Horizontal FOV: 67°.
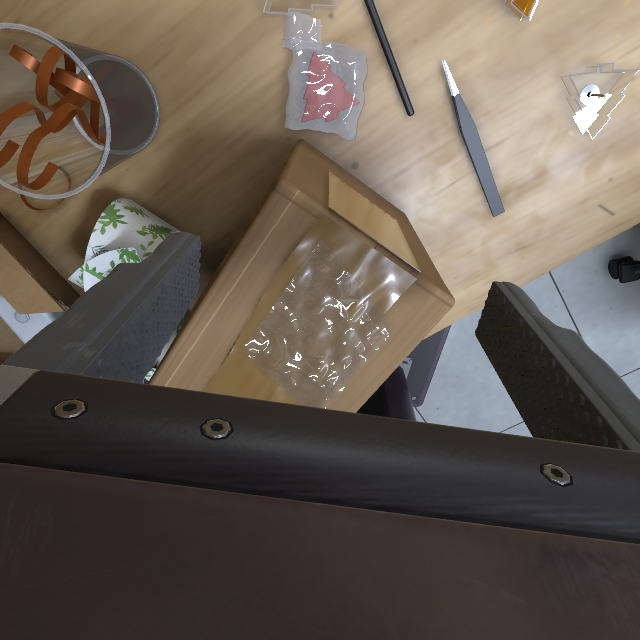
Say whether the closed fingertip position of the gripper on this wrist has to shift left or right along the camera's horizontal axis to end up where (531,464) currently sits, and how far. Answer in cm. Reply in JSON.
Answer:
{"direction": "right", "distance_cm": 2.3}

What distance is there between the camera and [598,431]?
0.358ft

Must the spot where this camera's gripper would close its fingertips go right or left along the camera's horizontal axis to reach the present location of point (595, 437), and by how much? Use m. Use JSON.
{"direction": "right", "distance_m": 0.054}

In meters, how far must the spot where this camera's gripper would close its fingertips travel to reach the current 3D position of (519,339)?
0.07

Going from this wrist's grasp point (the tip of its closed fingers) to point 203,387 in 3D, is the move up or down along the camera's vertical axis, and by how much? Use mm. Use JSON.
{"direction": "down", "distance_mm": 48}

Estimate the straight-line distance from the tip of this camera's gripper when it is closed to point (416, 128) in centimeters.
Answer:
21.0

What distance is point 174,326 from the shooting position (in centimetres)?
15.7

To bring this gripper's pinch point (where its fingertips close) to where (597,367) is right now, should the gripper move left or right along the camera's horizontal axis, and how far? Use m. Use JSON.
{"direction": "right", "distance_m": 0.065}

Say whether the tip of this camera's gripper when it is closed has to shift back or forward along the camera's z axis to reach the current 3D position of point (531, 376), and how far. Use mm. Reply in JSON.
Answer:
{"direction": "back", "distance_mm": 42}

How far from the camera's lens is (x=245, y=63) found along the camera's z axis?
1.073ft

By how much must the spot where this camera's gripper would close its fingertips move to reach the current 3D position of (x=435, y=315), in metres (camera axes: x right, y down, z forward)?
(0.046, 0.011, 0.042)

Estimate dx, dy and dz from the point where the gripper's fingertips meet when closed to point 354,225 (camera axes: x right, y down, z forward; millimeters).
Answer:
(6, -29, 25)

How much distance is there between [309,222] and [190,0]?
0.21m

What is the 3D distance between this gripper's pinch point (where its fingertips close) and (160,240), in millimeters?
208

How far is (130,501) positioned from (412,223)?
347 millimetres

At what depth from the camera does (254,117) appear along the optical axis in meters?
0.34

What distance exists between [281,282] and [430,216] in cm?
19.5

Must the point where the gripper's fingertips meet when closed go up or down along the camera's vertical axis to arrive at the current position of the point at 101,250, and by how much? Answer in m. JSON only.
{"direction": "up", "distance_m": 0.034}

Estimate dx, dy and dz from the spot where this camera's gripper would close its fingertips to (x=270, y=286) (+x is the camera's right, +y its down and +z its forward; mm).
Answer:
(-32, -3, 36)

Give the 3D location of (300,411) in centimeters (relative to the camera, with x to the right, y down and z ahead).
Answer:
(-0.3, 1.4, 7.5)
